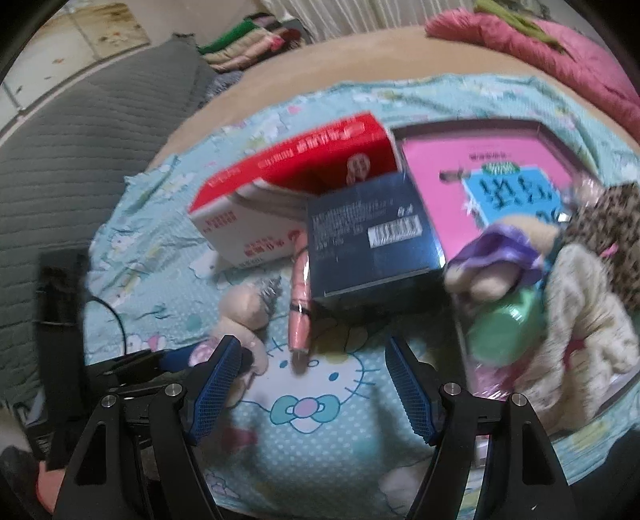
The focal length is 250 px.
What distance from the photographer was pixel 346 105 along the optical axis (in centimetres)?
36.7

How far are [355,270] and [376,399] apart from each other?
8.8cm

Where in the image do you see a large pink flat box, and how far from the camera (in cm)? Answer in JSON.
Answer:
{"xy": [460, 160], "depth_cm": 20.7}

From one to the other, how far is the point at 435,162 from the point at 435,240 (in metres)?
0.15

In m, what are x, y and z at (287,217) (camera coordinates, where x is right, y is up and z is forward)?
(-0.022, 0.044, 0.190)

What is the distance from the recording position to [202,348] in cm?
17.6

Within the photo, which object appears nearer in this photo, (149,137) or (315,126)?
(315,126)

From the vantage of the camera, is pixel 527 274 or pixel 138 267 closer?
pixel 527 274

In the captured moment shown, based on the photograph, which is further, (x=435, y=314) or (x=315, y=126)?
(x=315, y=126)

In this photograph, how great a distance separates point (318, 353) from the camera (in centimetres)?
17.9

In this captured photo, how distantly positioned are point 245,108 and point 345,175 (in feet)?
1.96

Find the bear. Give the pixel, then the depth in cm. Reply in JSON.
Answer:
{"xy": [244, 308], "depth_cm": 16.4}

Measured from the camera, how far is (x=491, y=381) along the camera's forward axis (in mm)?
106

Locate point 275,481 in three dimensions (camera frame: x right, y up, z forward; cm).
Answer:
(-2.9, -15.0, 13.0)

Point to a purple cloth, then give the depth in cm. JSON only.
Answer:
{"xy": [496, 256], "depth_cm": 9.2}

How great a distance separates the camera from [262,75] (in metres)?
0.83

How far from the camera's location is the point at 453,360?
0.459ft

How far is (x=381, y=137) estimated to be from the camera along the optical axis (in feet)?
0.47

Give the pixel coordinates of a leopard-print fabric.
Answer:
(604,236)

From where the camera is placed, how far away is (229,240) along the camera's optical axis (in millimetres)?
210

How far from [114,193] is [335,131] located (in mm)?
776
